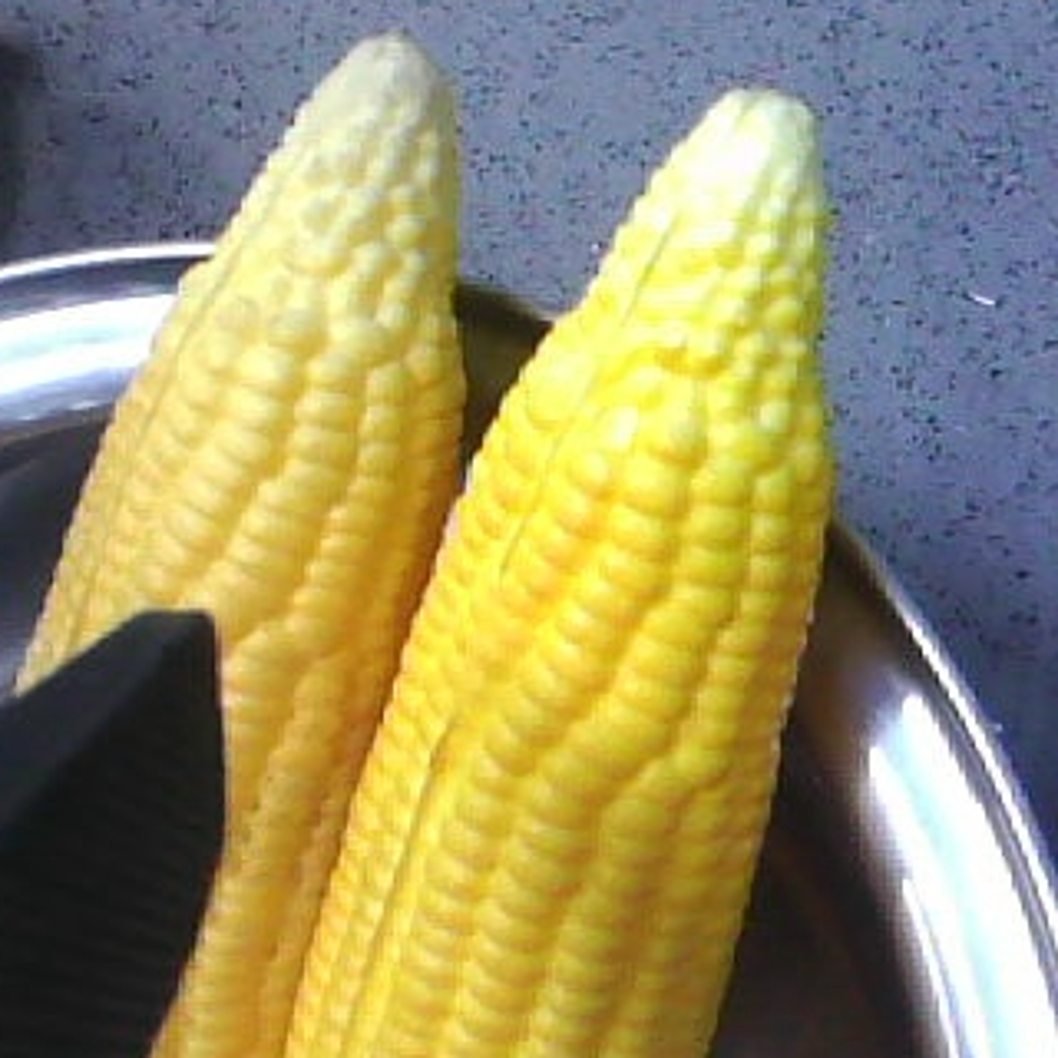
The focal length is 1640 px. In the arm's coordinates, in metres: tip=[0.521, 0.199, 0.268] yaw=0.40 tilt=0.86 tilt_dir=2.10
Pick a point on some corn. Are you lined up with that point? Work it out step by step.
Corn: at (557, 824)
Going straight down, the gripper lands at: (837, 930)
Gap right in the image ≈ -0.028 m
Gap up in the image ≈ 0.006 m
Image right, in the arm's axes = (cos(yaw), sin(yaw)) = (cos(0.40), sin(0.40)) = (0.921, 0.389)
Image up, in the arm's axes = (-sin(yaw), cos(yaw)) = (-0.389, 0.921)
Move = gap right · image right + gap up · image up = -0.028 · (0.921, 0.389) + 0.006 · (-0.389, 0.921) = (-0.028, -0.005) m
Goal = tip + move = (0.521, 0.199) + (-0.028, -0.005) = (0.493, 0.194) m
Length of the move = √((-0.028)² + (-0.005)²) = 0.028 m
Lined up (within 0.02 m)? 0.028 ≥ 0.02, so no
